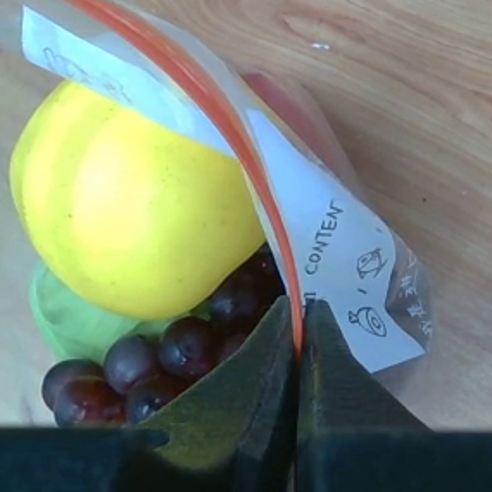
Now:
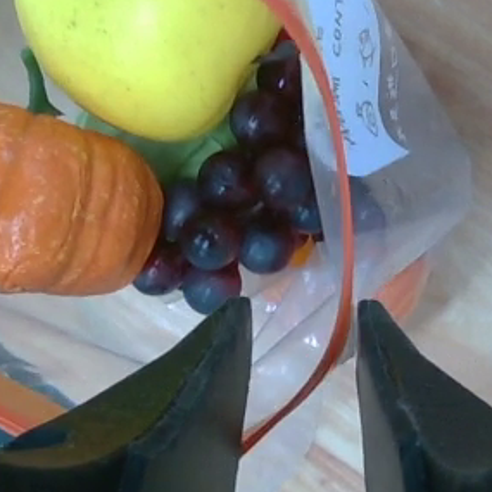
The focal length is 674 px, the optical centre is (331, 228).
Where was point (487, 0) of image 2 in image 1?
[380, 166]
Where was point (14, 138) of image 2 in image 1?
moved
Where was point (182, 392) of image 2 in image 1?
on the gripper
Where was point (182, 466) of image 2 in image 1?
on the gripper
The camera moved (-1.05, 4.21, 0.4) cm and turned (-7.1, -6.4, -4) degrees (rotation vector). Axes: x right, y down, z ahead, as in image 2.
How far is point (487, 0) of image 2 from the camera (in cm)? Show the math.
Same point in image 1: (380, 166)
Lens distortion: small
Corrected for the turn = (380, 166) rotated by (7.1, 6.4, 4) degrees = (466, 85)
Parallax in y = 85 − 0 = 85 px
Pixels from centre = 85 − 228 = -143 px
Depth = (focal length × move down − pixels from centre × move ahead) / parallax = (674 × 4.21 − (-143) × 0.4) / 85 = (2837.54 − (-57.2)) / 85 = 2894.74 / 85 = 34.1 cm
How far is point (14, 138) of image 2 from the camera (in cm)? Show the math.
Same point in image 1: it moved, so can't triangulate
Depth ≈ 18.0 cm
